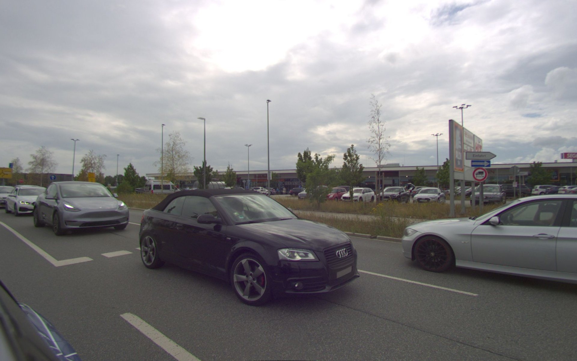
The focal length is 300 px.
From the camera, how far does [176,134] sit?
32265mm

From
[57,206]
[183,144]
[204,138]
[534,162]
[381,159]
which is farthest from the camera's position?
[534,162]

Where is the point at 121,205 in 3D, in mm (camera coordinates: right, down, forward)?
(-5354, 818, 9895)

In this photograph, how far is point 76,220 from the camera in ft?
29.1

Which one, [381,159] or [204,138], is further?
[204,138]

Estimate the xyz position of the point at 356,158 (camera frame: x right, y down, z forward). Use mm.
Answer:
(5903, -1629, 24321)

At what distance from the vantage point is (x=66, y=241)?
7912 millimetres

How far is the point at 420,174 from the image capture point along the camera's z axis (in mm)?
72090

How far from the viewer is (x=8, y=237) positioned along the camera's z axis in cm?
873

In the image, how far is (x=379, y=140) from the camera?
17.5m

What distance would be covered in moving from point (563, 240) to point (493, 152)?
1019 cm

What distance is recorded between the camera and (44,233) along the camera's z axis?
30.8 feet

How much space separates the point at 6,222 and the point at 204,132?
15.2 meters

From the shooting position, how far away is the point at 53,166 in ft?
166

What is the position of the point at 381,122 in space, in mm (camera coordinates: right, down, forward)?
(5614, -3172, 17348)

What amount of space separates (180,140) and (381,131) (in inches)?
895

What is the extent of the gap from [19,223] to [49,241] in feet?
21.2

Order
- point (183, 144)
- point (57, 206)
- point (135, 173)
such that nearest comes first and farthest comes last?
1. point (57, 206)
2. point (183, 144)
3. point (135, 173)

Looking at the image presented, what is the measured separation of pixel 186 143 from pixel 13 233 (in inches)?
911

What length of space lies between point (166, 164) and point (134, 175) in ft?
64.8

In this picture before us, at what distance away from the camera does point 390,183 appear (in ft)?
244

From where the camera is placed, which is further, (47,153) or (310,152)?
(47,153)

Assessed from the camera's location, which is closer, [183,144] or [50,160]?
[183,144]
